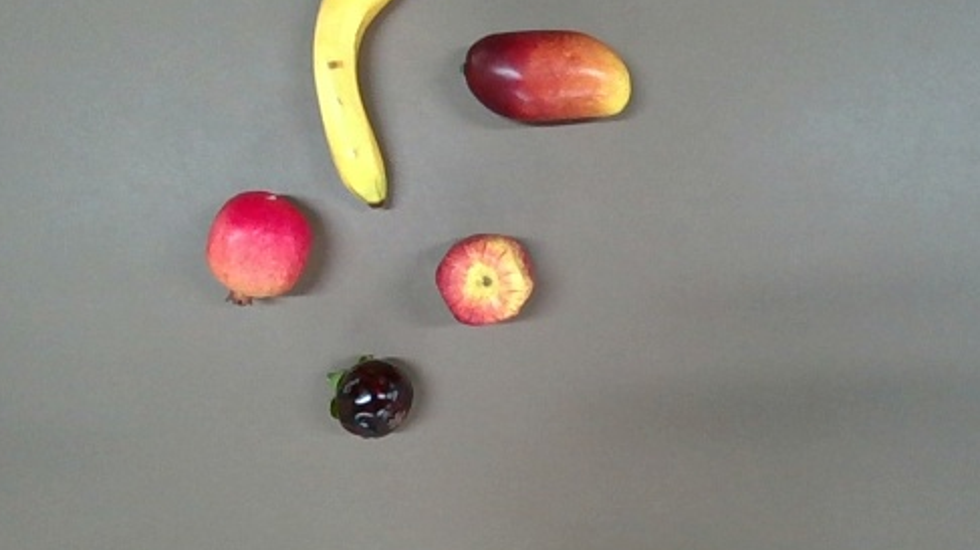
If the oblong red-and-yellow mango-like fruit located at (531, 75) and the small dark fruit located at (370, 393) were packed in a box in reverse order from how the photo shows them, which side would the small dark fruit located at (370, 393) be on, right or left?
right

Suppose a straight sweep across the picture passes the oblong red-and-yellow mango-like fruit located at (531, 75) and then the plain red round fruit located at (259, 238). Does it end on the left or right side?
left

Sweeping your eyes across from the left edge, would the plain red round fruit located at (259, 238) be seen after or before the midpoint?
before

